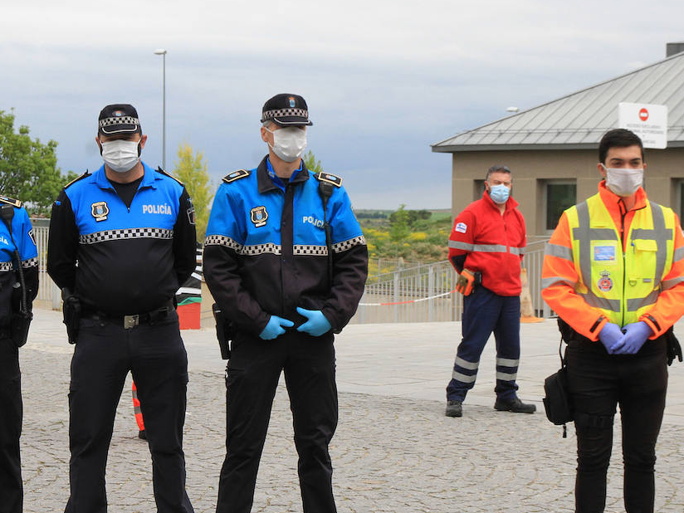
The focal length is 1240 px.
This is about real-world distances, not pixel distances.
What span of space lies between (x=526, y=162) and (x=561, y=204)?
5.32ft

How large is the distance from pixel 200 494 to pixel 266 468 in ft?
2.75

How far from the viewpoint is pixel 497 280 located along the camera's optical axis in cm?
1061

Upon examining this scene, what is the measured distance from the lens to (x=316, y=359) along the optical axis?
5.70m

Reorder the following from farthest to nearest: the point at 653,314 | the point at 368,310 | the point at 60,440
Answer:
the point at 368,310, the point at 60,440, the point at 653,314

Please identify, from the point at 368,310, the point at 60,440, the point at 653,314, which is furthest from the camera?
the point at 368,310

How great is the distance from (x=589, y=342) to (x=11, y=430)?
2.73m

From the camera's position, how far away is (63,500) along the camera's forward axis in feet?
24.1

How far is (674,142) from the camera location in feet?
106

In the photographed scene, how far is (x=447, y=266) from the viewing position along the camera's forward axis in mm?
27332

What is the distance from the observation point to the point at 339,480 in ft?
25.9

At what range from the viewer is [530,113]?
122ft

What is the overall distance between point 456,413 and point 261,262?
5.28 metres

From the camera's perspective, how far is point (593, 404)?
5533 millimetres

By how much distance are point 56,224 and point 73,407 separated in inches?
33.7

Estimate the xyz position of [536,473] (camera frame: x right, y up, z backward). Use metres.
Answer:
(1.27, -1.42, -8.04)

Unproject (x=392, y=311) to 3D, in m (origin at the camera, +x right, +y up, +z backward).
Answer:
(1.09, -1.20, -27.05)

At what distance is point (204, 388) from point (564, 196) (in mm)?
24244

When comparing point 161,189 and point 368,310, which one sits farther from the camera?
point 368,310

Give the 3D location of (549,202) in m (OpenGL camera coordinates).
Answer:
(5.98, 1.57, -35.75)

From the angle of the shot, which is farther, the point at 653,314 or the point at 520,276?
the point at 520,276

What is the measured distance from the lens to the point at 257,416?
18.7 feet

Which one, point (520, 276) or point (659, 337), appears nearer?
point (659, 337)
